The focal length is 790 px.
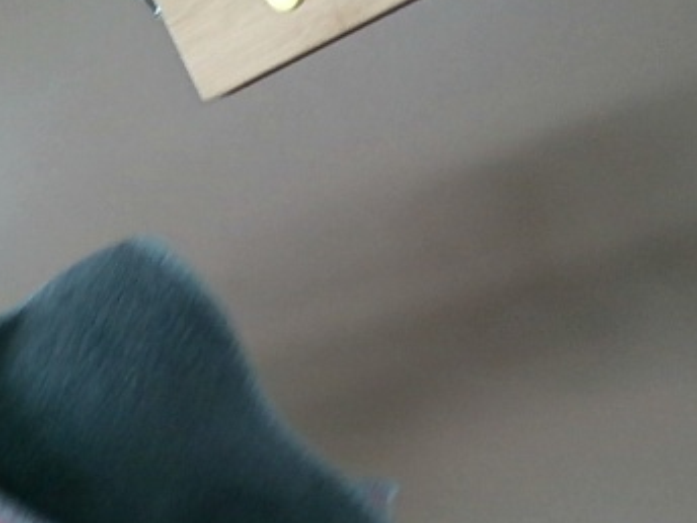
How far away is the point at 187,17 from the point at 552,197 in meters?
0.26

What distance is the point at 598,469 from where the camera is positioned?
554 mm

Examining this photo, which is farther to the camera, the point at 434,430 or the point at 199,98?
the point at 434,430

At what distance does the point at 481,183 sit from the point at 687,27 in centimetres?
14.3

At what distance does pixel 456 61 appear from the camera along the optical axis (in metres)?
0.49

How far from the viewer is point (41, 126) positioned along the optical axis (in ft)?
2.00

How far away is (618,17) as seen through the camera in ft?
1.47

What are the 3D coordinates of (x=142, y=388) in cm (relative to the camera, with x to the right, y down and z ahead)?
(-5.7, 3.5, 21.4)

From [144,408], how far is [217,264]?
0.39 meters

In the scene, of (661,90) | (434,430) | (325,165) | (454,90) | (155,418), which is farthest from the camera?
(434,430)

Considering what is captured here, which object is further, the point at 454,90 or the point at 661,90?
the point at 454,90

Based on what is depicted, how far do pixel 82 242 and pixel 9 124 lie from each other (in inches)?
4.24

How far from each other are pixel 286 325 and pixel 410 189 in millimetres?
150

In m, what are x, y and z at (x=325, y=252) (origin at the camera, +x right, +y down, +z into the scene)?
(-0.017, -0.006, 0.565)

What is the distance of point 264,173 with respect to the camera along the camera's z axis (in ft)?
1.83

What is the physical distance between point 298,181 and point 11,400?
1.191 ft

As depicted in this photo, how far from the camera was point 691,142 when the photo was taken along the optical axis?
45.9cm

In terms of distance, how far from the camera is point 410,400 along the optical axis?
0.59 m

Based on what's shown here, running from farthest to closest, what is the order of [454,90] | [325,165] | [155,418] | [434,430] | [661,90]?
1. [434,430]
2. [325,165]
3. [454,90]
4. [661,90]
5. [155,418]

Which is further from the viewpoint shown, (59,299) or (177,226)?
(177,226)

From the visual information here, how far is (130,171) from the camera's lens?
1.956 ft

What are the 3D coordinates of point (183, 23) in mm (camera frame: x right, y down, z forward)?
(-110, -157, 525)

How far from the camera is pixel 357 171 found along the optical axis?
0.53 meters
